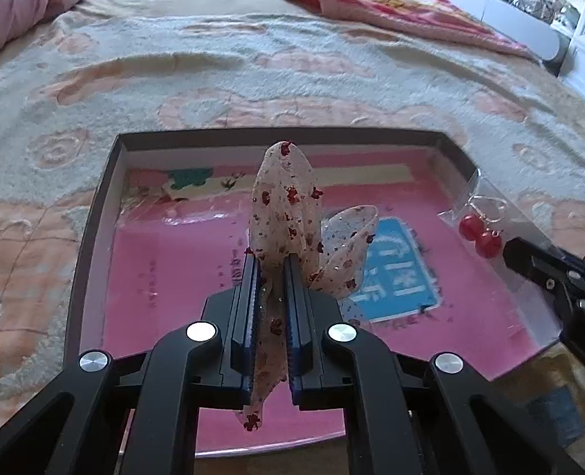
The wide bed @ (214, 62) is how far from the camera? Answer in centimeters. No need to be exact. 41 centimeters
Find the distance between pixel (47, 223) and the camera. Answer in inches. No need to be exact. 9 inches
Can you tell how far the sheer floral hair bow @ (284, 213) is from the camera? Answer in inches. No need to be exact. 5 inches
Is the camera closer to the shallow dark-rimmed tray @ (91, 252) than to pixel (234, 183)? yes
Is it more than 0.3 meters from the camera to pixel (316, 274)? no
